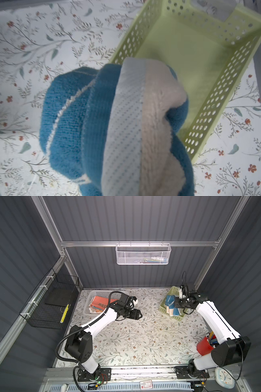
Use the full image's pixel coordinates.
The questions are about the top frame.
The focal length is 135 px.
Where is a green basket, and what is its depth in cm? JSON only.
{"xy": [238, 59], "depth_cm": 26.3}
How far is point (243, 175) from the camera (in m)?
0.287
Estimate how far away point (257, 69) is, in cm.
32.1
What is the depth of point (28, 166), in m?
0.324
